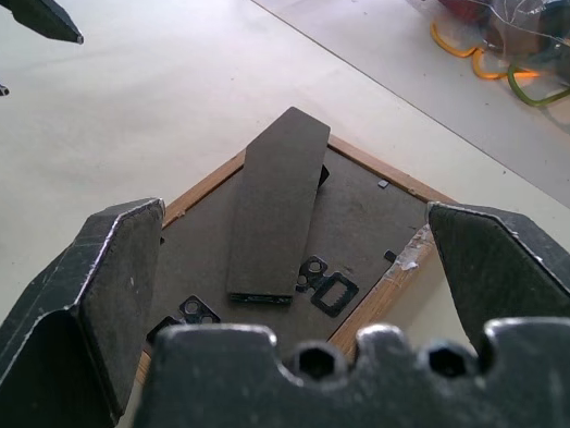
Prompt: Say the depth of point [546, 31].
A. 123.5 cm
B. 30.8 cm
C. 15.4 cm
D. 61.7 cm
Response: B

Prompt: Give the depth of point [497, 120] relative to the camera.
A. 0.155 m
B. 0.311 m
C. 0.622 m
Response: B

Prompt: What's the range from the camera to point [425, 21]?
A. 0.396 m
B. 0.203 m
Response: A

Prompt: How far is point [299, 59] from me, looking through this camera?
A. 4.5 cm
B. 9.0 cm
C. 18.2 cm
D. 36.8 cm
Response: D

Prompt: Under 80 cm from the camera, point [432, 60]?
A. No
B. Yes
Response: B

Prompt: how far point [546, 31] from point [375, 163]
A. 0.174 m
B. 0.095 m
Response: A

